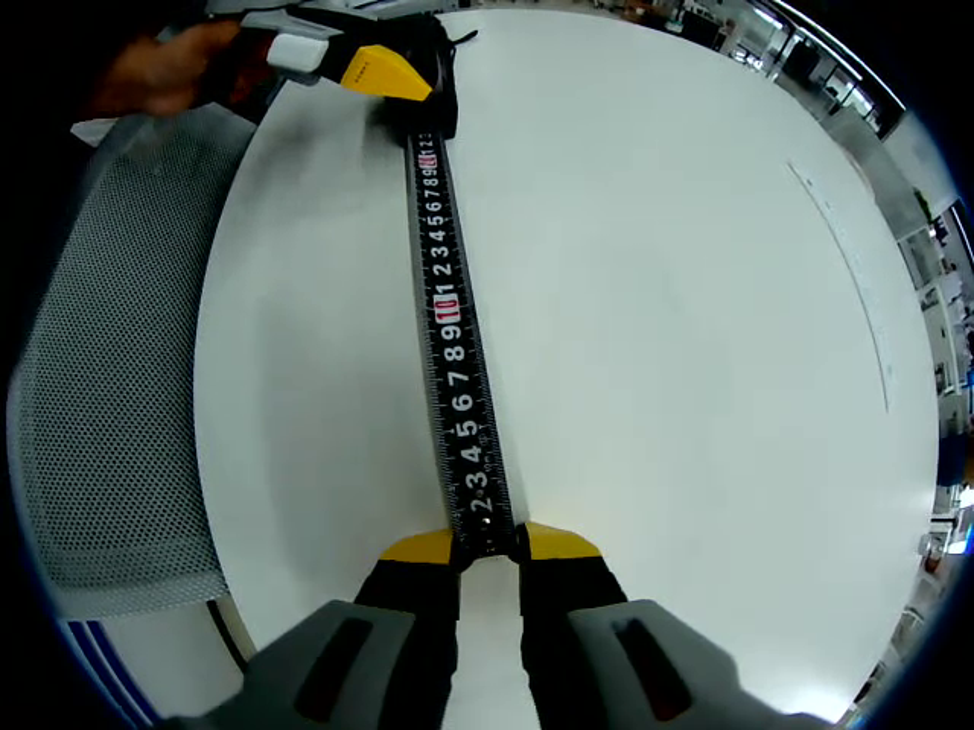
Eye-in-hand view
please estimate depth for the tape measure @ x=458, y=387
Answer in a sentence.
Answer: The tape measure @ x=458, y=387 lies at roughly 12.2 cm from the camera.
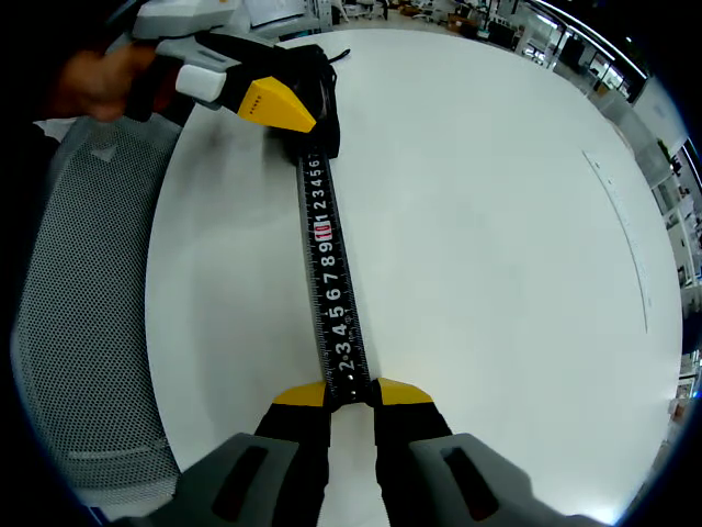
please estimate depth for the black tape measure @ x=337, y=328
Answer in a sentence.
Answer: The black tape measure @ x=337, y=328 lies at roughly 11.8 cm from the camera.
